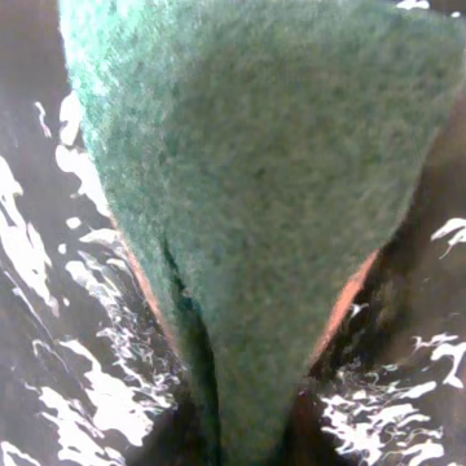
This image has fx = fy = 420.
Operator: If I wanted my jaws lined up with the green sponge near 267,104, how far would I slide sideways?
Robot: Should be 0.4cm right.
Operator: For the green sponge near 267,104, give the up-or-down offset from the gripper's boresight in the wrist image.
Robot: I'd say 6.1cm up.
